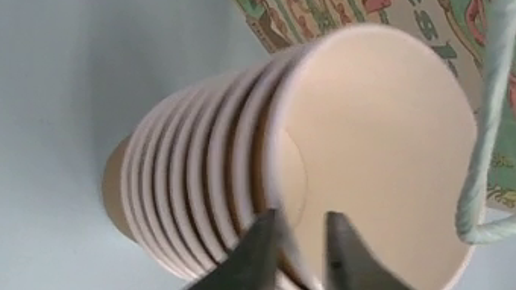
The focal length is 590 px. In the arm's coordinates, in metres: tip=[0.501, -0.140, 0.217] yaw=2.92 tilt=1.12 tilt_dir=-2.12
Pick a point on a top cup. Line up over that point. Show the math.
Top cup: at (361, 151)
Where the gripper would land: (98, 234)
Offset right in the image: about 0.059 m
Offset up in the image: about 0.030 m
Image right, in the arm's axes = (cos(yaw), sin(yaw)) = (cos(2.92), sin(2.92)) = (-0.976, 0.220)
Image up, in the arm's axes = (-sin(yaw), cos(yaw)) = (-0.220, -0.976)
Move = offset right * image right + offset up * image up = 0.059 * (-0.976, 0.220) + 0.030 * (-0.220, -0.976) = (-0.064, -0.016) m
Target = tip + move = (0.501, -0.140) + (-0.064, -0.016) = (0.437, -0.156) m
Length of the move = sqrt((-0.064)^2 + (-0.016)^2) = 0.066 m
Lined up already (within 0.02 m)? 0.066 >= 0.02, so no
